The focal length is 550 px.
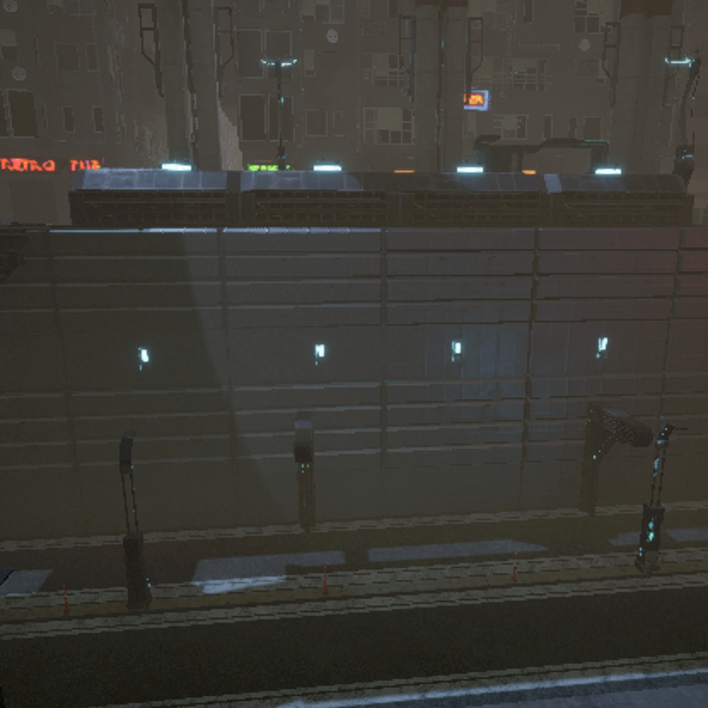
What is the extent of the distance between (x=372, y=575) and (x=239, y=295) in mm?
11220

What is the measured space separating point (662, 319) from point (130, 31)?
3135 centimetres

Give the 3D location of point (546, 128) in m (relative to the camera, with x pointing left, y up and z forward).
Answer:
(-11.12, 12.93, 31.18)

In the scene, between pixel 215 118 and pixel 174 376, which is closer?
pixel 174 376

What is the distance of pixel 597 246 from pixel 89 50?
88.5 ft

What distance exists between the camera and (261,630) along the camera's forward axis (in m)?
16.6

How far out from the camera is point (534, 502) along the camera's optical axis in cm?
2356

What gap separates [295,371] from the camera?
21.6 meters

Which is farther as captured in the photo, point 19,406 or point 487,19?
point 487,19

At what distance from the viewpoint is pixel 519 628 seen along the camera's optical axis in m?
16.4

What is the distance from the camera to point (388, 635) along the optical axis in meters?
16.2

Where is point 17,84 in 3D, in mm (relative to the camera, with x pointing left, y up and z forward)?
(16342, 13124, 27353)

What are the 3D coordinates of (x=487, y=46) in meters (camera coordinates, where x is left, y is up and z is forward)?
(-7.34, 16.83, 29.92)

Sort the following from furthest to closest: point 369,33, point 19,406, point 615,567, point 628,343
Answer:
point 369,33
point 628,343
point 19,406
point 615,567

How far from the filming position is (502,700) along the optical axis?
13.8 m

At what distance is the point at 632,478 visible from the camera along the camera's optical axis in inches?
933

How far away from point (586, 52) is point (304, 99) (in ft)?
52.5

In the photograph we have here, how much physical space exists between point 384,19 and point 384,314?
1812cm

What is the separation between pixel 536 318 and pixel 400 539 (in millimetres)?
10346

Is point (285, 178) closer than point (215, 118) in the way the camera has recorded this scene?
Yes

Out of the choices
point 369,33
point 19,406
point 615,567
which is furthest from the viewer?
point 369,33

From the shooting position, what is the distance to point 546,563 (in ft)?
64.3

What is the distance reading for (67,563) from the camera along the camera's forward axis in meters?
20.3
